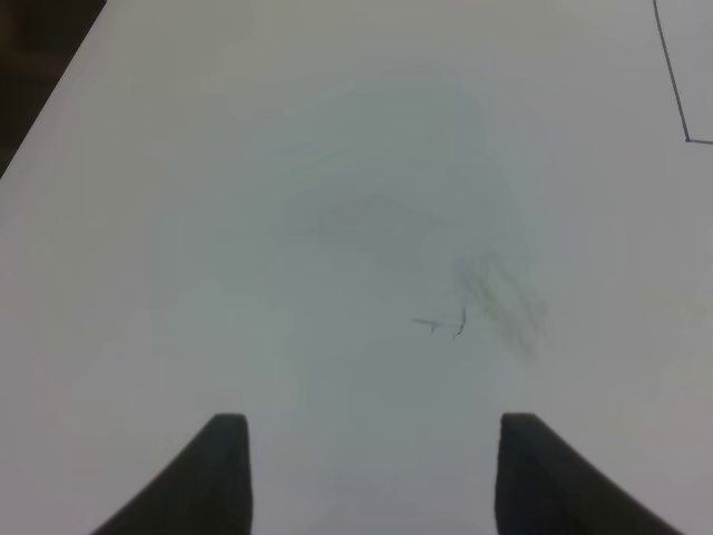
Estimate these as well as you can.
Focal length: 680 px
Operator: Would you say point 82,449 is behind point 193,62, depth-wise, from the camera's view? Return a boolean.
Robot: false
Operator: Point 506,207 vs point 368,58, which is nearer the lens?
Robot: point 506,207
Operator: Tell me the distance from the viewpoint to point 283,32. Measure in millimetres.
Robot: approx. 562 mm
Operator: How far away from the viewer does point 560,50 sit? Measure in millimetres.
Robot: approx. 549 mm
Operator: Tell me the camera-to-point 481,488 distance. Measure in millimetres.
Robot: approx. 352 mm
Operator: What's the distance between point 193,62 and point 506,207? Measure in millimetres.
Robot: approx. 273 mm
